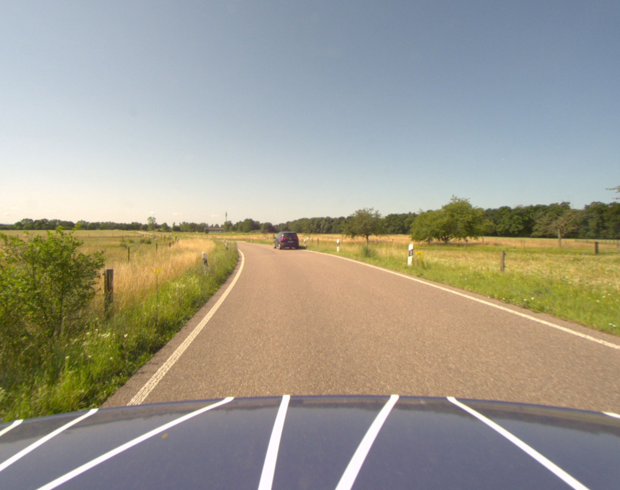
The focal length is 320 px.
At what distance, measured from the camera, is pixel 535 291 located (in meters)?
7.82

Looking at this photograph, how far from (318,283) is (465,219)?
46.0m

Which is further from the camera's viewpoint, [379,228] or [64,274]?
[379,228]

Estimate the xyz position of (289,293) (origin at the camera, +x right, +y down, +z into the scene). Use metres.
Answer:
(-0.58, 1.30, 8.75)

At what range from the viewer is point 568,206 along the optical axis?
44.7 metres

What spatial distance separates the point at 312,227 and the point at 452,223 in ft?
93.0

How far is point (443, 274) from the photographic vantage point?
11.3 meters

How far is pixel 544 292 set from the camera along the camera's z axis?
8059mm

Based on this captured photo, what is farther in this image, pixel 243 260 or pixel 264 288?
pixel 243 260

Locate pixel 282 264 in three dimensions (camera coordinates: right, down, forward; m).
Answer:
(-1.39, 0.95, 16.05)

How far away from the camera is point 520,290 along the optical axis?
27.9 ft

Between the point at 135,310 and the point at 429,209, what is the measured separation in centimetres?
5388

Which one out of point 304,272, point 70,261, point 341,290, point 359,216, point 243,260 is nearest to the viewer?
point 70,261

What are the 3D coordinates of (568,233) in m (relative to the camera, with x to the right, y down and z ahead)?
(34.46, -1.60, 45.43)

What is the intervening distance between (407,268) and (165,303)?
333 inches

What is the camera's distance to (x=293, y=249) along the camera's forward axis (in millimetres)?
28806

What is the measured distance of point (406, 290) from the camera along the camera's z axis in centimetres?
885

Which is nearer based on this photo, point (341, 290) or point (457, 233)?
point (341, 290)

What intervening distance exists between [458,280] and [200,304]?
7.30 meters

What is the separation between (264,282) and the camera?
10677mm

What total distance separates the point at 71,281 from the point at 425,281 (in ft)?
29.0

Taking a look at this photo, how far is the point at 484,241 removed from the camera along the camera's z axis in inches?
2137

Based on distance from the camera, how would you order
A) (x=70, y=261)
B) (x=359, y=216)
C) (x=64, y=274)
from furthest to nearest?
1. (x=359, y=216)
2. (x=70, y=261)
3. (x=64, y=274)
